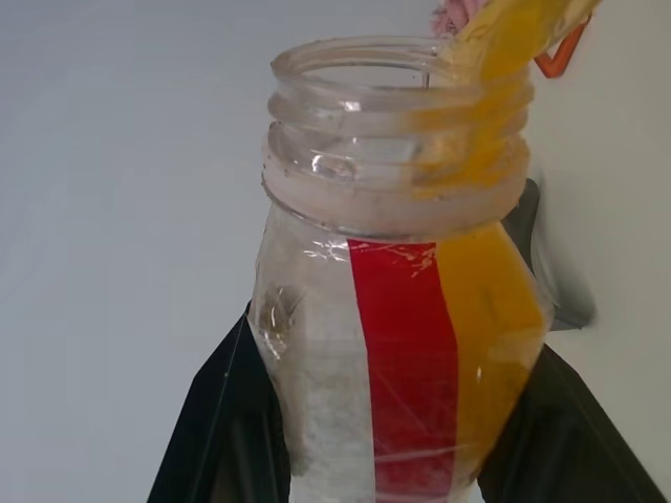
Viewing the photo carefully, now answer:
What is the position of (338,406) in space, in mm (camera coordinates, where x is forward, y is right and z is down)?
(64, 0, 23)

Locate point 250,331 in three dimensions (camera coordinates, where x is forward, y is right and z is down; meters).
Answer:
(0.072, -0.015, 0.013)

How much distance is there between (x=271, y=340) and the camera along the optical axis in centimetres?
6.7

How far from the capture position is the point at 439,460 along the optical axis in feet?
0.209

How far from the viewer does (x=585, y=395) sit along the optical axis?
66 millimetres

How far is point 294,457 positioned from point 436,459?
2.4 centimetres

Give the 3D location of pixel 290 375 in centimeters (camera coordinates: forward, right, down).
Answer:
(6.5, -0.7, 1.9)

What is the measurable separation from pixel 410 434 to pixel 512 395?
0.63 inches

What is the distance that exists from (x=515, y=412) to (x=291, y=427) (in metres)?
0.035

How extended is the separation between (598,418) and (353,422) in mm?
38

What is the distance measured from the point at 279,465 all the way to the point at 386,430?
0.020 metres

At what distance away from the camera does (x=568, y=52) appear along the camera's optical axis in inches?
14.28

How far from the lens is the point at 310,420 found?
66mm

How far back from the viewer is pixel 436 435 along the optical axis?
0.060 meters

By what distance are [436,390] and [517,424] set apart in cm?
1.9

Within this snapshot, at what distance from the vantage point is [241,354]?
2.73 inches

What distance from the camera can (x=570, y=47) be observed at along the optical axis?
0.358 meters

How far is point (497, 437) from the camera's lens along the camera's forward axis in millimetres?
66
